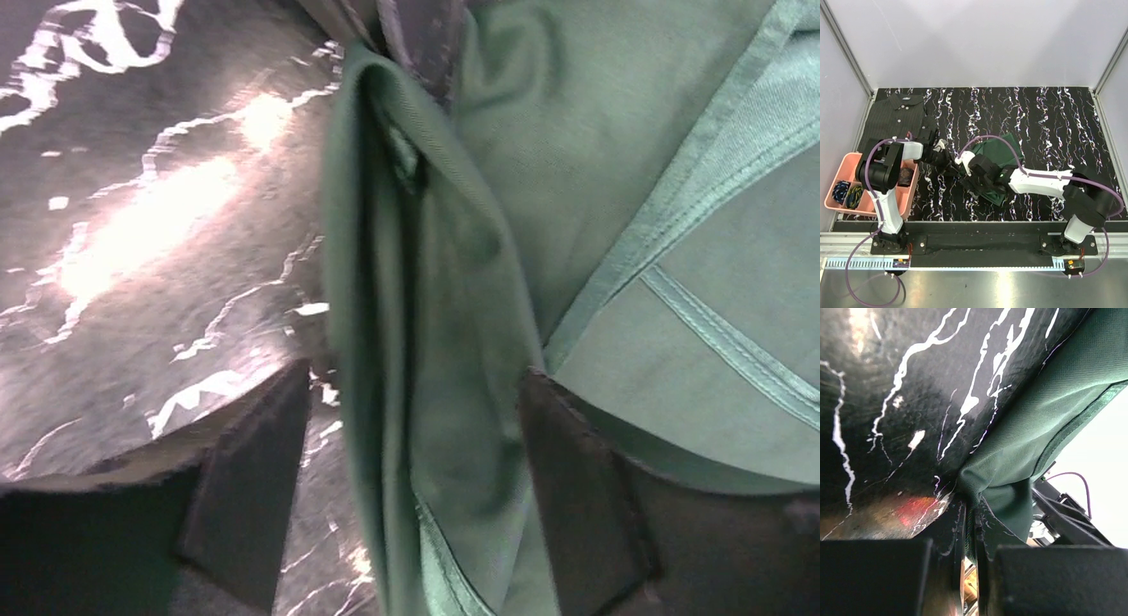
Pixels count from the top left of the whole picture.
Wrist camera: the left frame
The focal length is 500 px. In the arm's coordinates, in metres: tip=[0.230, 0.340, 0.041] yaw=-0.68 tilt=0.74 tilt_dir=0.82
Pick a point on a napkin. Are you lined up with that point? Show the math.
Napkin: at (423, 334)
Where the gripper would land if lowered vertically: (405, 359)
Error right in the image ≈ 0.007 m
Error up in the image ≈ 0.008 m
Image right, in the arm's axes = (cos(yaw), sin(yaw)) = (cos(-0.68), sin(-0.68)) = (0.778, -0.629)
Image up, in the arm's axes = (-sin(yaw), cos(yaw)) = (0.629, 0.778)
Move = error right × image right + error up × image up = 0.007 × (0.778, -0.629) + 0.008 × (0.629, 0.778) = (0.010, 0.002) m
Target = tip + move = (0.230, 0.340) + (0.010, 0.002) = (0.240, 0.342) m
Distance to move = √(0.010² + 0.002²) = 0.010 m
Lined up (within 0.02 m)? 0.010 < 0.02, so yes
